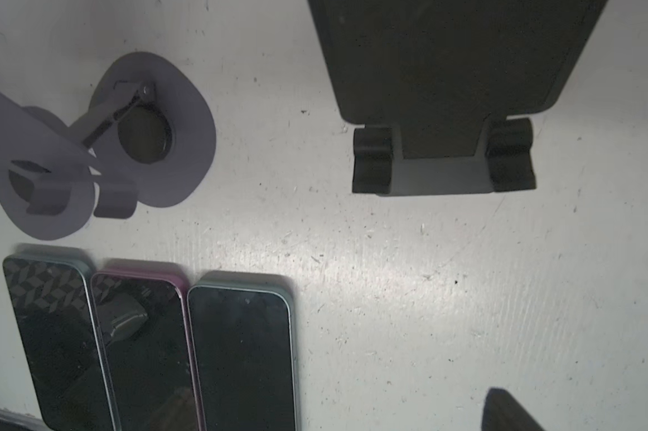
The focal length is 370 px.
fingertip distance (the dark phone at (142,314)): 206 mm
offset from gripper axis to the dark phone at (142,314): left 123 mm, down 95 mm
